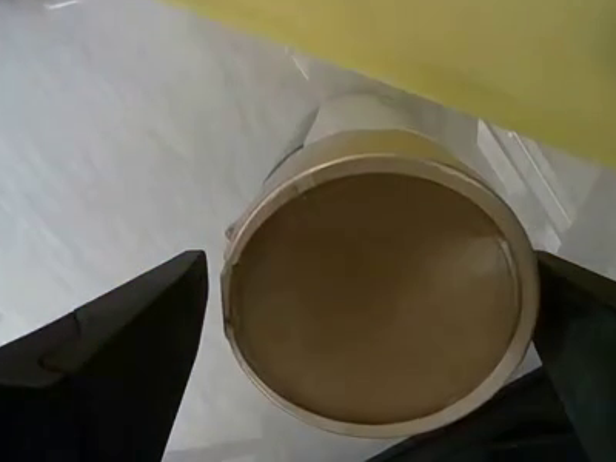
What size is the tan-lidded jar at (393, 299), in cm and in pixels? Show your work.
Actual span ≈ 5.6 cm
Edges: (260, 199), (503, 383)
Span in pixels = √((503 − 260)² + (383 − 199)²) = 305 px
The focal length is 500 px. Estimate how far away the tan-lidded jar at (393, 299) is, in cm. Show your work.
Depth = focal length × actual span / span in pixels = 500 × 5.6 / 305 = 9.2 cm
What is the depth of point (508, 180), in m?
0.20
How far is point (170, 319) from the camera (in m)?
0.08
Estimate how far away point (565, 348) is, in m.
0.09
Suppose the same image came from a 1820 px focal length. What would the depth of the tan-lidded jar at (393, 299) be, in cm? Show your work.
Depth = focal length × actual span / span in pixels = 1820 × 5.6 / 305 = 33.4 cm
